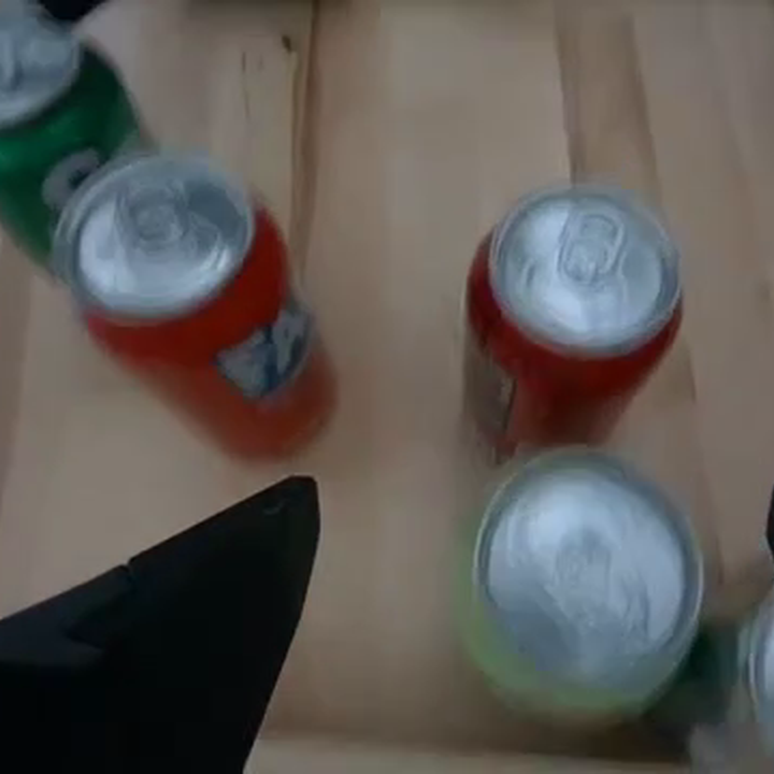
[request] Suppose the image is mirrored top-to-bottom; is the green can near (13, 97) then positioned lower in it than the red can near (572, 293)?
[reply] Yes.
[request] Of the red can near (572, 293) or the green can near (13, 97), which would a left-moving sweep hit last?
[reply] The green can.
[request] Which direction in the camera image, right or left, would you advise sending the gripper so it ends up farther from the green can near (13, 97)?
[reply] Right.
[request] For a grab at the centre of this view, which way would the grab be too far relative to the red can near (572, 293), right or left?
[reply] Left.
